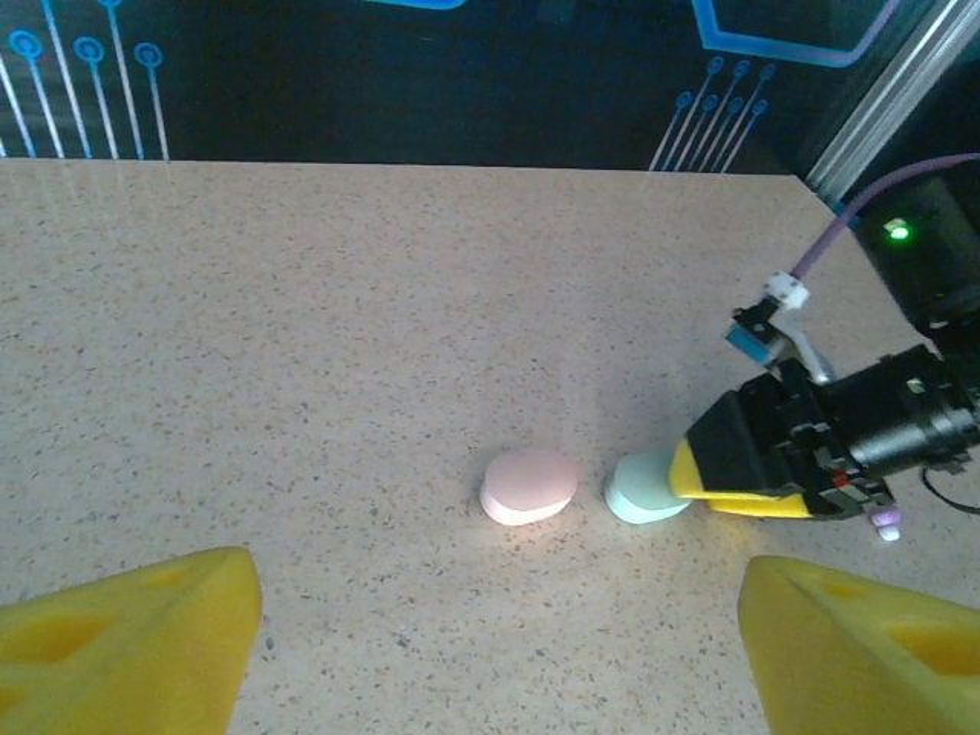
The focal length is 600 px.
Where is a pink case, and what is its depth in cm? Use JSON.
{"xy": [529, 484], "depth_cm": 34.9}
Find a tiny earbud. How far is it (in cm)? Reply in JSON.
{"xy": [887, 530], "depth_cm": 41.4}
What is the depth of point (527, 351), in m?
0.454
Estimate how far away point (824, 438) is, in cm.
29.5
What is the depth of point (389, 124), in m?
0.544
